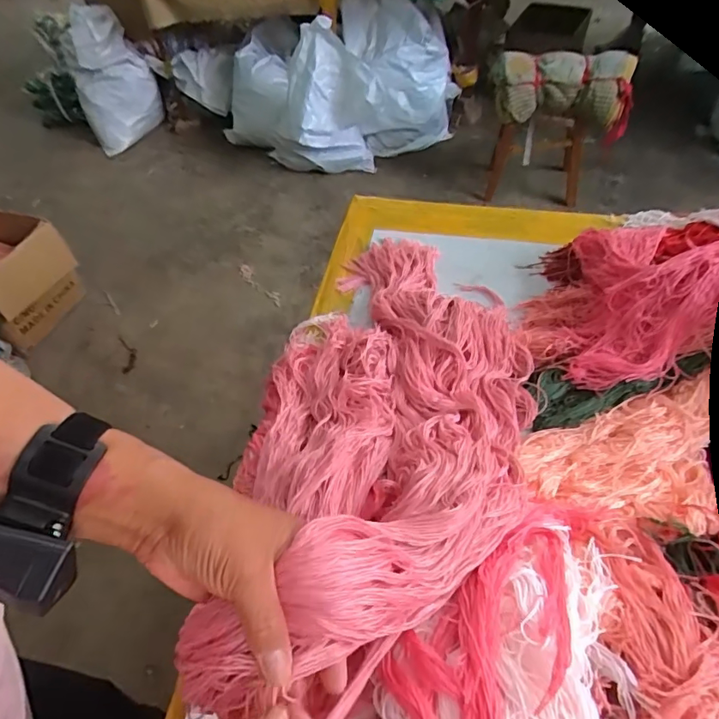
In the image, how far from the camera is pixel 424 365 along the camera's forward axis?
1.656 ft

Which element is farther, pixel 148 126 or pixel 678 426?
pixel 148 126

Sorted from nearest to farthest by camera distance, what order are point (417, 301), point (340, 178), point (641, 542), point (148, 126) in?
point (641, 542)
point (417, 301)
point (340, 178)
point (148, 126)

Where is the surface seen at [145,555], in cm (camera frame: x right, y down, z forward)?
(-12.2, 11.2, 28.4)

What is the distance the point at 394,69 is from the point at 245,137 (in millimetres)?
680

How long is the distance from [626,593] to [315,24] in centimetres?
173.5

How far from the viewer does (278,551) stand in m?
0.290

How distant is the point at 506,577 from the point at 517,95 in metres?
1.587

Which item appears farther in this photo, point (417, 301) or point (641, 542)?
point (417, 301)

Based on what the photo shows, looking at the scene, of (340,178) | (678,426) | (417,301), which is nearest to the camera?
(678,426)

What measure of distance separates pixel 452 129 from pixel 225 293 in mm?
1474

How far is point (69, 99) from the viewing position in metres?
2.327

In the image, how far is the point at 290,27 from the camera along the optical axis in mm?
1922

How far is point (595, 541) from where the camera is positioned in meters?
0.403

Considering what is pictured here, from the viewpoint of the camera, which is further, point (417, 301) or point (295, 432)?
point (417, 301)

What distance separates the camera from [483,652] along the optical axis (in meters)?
0.301

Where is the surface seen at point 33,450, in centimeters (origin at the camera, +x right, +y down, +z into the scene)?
(-17.6, 4.9, 26.9)

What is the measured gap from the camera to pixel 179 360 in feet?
4.931

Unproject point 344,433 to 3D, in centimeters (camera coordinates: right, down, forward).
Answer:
(-1.3, 6.7, 44.6)

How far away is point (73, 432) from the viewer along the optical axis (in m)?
0.295

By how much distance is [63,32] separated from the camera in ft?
6.970

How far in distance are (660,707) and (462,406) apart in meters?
0.256

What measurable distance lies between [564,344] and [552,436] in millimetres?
105
